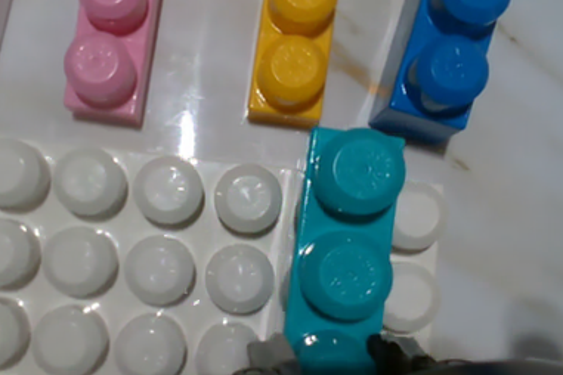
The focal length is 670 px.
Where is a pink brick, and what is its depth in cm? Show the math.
Position in the image: (108, 59)
Edge pixels: (78, 19), (156, 31)
Apparent size = √((156 - 78)² + (31 - 19)²) = 79 px
Physical size ≈ 3.3 cm
Distance from the camera = focal length × physical size / apparent size = 670 × 3.3 / 79 = 28.0 cm
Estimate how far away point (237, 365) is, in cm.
25.7
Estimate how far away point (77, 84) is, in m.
0.265
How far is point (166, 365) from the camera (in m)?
0.258
